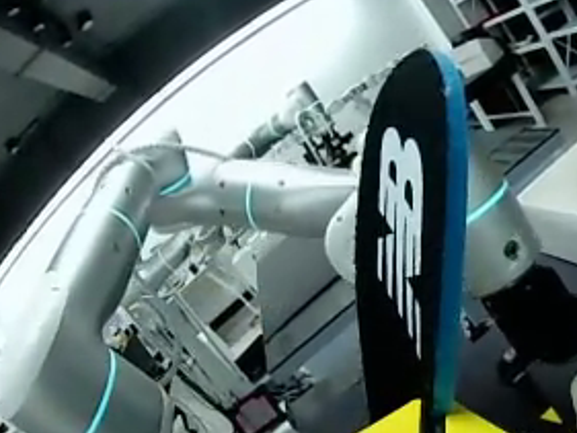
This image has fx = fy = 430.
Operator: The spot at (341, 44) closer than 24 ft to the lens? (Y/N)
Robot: Y.
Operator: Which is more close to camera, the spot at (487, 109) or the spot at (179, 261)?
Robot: The spot at (179, 261).
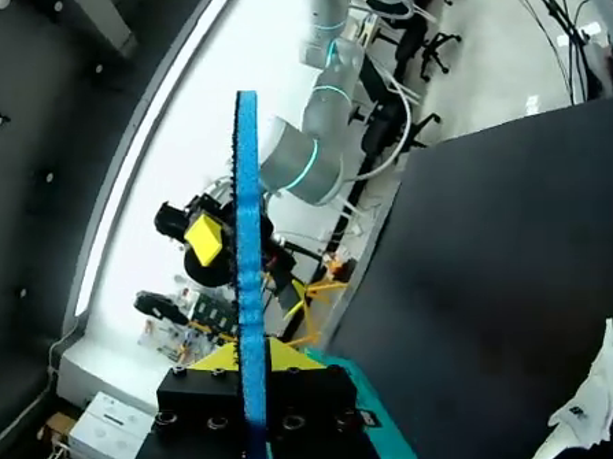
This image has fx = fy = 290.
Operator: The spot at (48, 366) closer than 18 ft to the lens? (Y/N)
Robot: Y.
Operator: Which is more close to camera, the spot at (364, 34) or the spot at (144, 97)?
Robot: The spot at (144, 97).
